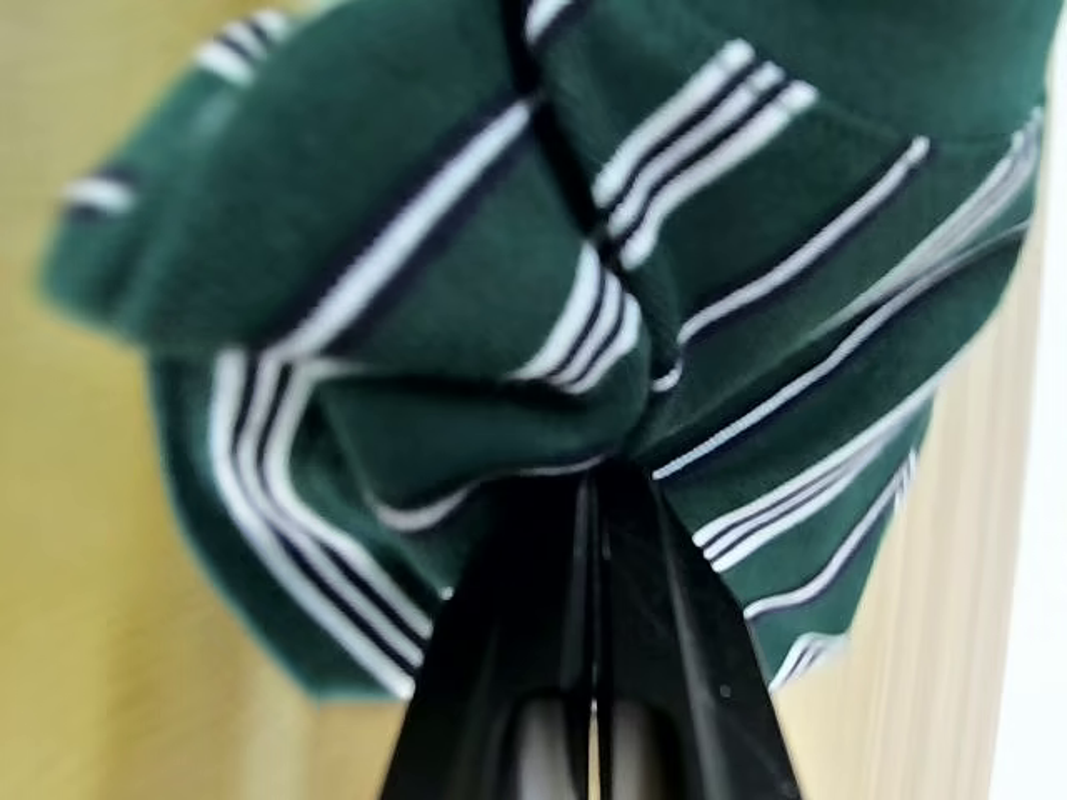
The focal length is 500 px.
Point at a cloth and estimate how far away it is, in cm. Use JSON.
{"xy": [420, 250], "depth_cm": 7.1}
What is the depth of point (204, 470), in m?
0.081
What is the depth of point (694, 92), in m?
0.075
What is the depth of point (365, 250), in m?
0.071
